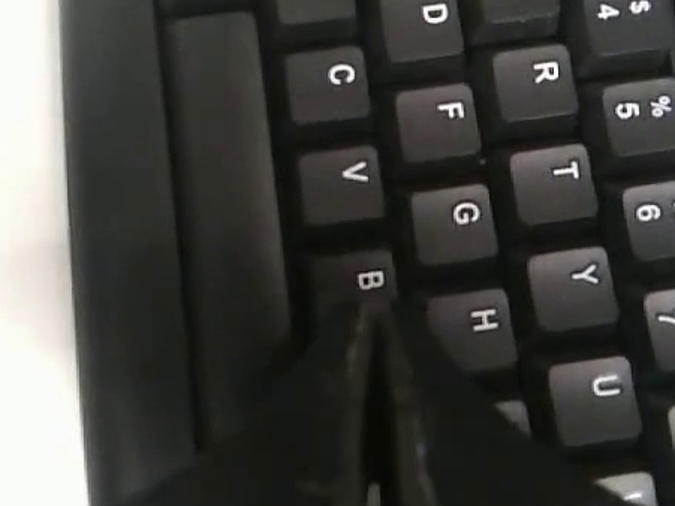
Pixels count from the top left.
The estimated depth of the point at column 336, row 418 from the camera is 8.1 centimetres.
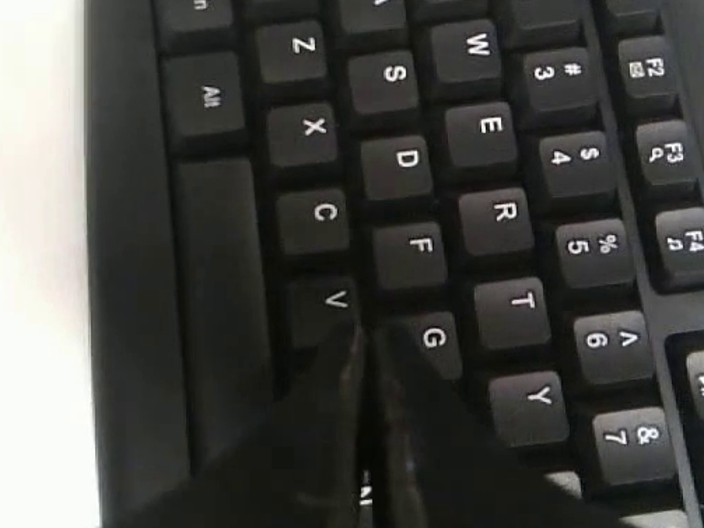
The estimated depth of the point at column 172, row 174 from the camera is 14.8 centimetres.
